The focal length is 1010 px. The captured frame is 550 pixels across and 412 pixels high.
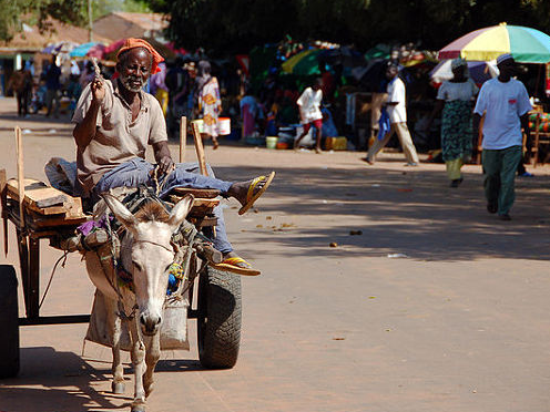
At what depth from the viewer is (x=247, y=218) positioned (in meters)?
13.9

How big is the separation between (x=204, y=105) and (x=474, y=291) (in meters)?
17.3

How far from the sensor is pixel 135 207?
553 centimetres

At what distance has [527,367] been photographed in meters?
6.61

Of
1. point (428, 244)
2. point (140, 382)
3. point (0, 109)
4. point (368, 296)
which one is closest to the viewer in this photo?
point (140, 382)

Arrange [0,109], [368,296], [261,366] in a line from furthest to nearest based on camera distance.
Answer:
[0,109] → [368,296] → [261,366]

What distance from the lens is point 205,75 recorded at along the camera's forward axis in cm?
2618

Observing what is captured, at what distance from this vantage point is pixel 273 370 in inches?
258

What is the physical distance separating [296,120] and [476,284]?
19534 millimetres

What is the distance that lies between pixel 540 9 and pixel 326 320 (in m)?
16.5

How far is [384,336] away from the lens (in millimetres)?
7457

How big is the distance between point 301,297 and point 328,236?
11.2 ft

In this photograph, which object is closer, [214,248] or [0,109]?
[214,248]

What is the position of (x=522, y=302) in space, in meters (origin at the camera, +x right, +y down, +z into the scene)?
(2.10, 0.82, 8.61)

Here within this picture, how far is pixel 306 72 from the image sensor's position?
27173mm

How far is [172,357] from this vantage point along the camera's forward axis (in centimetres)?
697

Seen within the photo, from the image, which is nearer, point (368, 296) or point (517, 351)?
point (517, 351)

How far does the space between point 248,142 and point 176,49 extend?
1045cm

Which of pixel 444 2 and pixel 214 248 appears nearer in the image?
pixel 214 248

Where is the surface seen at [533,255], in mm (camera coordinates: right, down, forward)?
(2803, 534, 10986)

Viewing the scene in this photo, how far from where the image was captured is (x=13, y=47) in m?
74.4

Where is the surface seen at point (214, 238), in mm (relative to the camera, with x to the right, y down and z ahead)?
(-378, 205, 6315)

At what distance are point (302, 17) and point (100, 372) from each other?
77.5 ft
